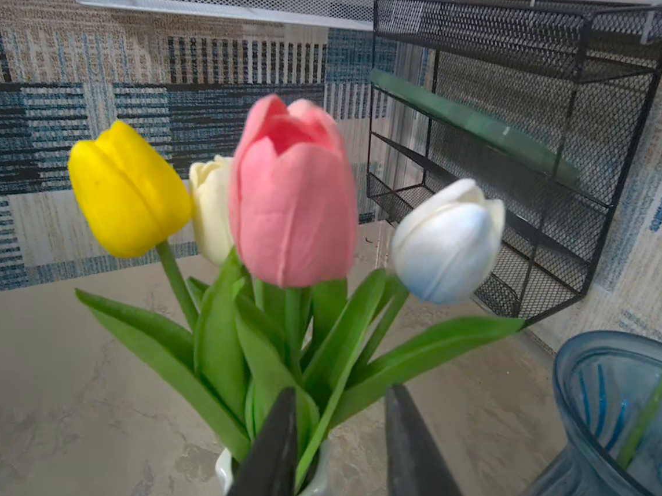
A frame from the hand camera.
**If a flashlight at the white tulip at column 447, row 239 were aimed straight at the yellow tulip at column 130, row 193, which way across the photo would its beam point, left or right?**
left

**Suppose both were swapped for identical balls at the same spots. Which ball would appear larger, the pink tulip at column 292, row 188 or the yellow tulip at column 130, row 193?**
the pink tulip

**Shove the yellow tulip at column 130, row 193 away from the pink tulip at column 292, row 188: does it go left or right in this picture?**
left

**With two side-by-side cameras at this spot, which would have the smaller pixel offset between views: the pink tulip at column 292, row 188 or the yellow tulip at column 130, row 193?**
the yellow tulip

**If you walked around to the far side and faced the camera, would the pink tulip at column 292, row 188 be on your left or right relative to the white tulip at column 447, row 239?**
right

